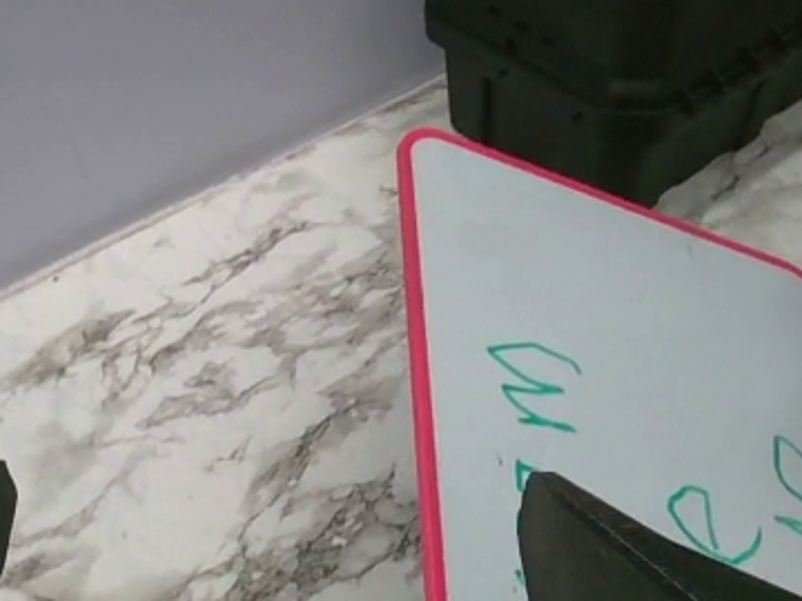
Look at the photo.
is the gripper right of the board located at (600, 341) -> No
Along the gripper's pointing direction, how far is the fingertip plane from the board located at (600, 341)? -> 189 mm
